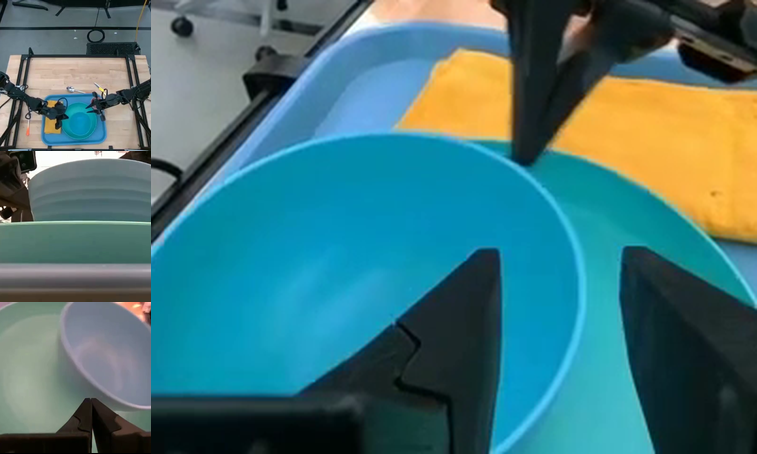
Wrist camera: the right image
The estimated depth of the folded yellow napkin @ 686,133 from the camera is 371 mm.
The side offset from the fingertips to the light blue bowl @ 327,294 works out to 84 mm left.
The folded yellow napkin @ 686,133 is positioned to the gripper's right.
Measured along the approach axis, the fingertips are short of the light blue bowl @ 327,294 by 127 mm.
